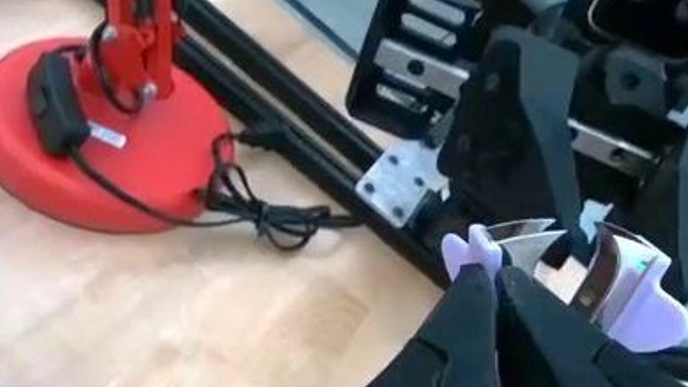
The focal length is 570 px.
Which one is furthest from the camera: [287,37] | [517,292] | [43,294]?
[287,37]

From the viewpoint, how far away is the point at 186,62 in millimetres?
462

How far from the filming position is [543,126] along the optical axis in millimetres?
159

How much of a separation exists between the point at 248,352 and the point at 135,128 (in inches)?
6.04

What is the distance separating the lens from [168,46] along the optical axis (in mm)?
350

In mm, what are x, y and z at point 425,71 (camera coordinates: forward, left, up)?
(209, -30, 45)

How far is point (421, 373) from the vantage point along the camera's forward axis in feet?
0.214

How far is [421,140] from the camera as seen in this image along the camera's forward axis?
22.4cm

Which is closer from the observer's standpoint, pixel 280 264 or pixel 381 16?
pixel 381 16

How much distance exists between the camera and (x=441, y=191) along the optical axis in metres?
0.493

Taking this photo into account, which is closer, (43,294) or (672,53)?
(672,53)

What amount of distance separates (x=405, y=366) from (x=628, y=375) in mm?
26

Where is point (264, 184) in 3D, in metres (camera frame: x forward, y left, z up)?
(0.436, 0.056, 0.007)

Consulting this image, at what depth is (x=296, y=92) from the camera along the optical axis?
1.625 feet

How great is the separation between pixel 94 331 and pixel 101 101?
0.138 m

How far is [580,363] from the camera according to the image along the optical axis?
0.212 feet

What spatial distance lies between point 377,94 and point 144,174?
0.187 m

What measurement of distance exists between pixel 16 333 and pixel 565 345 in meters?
0.299

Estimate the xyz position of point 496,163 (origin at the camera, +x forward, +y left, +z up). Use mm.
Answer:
(181, -50, 10)

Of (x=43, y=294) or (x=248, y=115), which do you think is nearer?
(x=43, y=294)

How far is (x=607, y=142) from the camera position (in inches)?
7.76

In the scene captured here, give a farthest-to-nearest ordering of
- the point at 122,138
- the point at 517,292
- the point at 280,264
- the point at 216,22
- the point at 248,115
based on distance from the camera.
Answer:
1. the point at 216,22
2. the point at 248,115
3. the point at 280,264
4. the point at 122,138
5. the point at 517,292

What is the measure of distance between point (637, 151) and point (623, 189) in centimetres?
1.8
